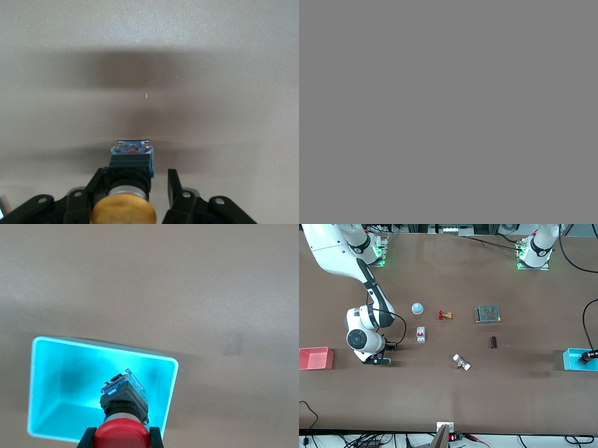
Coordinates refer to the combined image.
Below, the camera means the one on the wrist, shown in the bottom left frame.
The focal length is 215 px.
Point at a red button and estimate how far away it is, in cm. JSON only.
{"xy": [122, 440], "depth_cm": 14.0}
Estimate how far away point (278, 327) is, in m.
0.275
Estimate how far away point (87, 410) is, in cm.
28.8
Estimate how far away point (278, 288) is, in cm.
26.4
